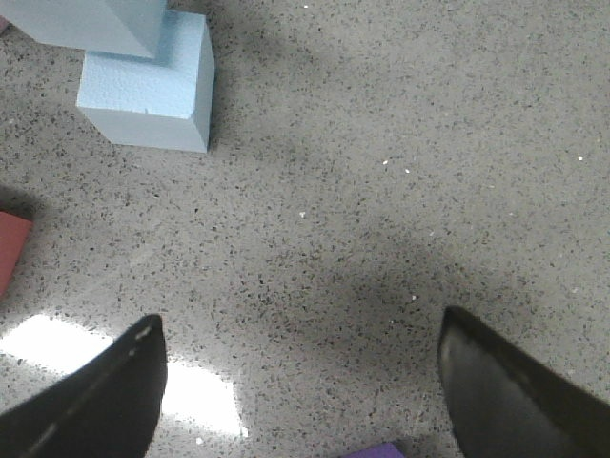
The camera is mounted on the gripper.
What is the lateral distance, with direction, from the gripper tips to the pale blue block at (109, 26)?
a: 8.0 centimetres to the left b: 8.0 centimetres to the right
a

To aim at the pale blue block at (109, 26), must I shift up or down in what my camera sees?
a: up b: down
a

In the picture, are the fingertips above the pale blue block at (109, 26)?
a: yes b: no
b

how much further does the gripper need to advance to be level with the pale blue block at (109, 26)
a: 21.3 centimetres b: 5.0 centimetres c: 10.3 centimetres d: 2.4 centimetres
c

